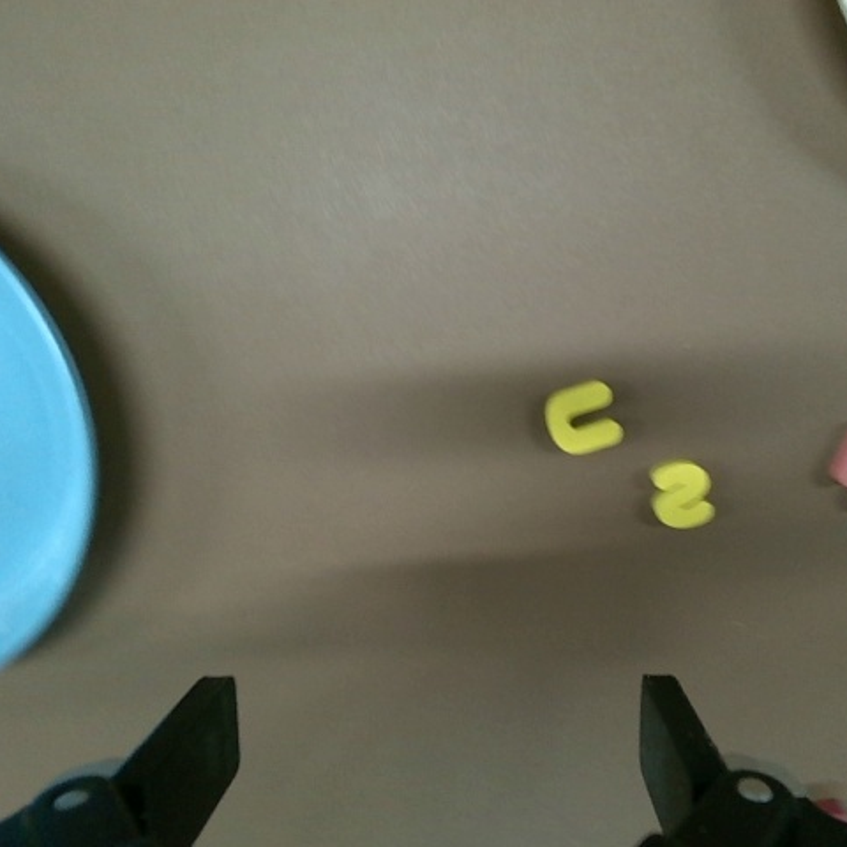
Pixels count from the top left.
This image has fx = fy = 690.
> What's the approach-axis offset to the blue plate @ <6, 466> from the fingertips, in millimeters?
Still 88mm.
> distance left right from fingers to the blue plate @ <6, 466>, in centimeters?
It comes to 16.5cm left.
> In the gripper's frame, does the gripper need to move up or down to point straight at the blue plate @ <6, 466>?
Shift up.
